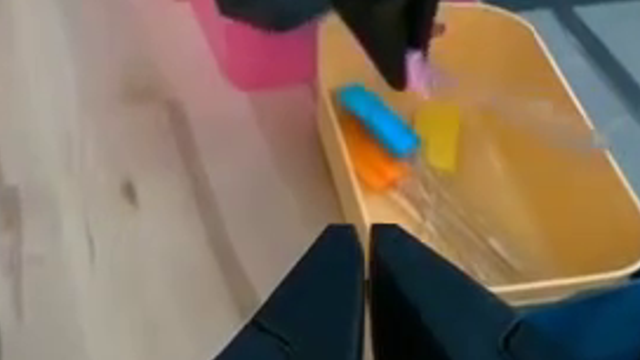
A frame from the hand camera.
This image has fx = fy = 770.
<question>Say the depth of the spot at (636, 236).</question>
<answer>~39.9 cm</answer>
<question>In terms of depth, which comes first from the camera: the spot at (74, 194) or the spot at (624, 161)?</question>
<answer>the spot at (74, 194)</answer>
<question>Which has the larger depth value, the spot at (488, 102) or the spot at (97, 252)?</question>
<answer>the spot at (488, 102)</answer>
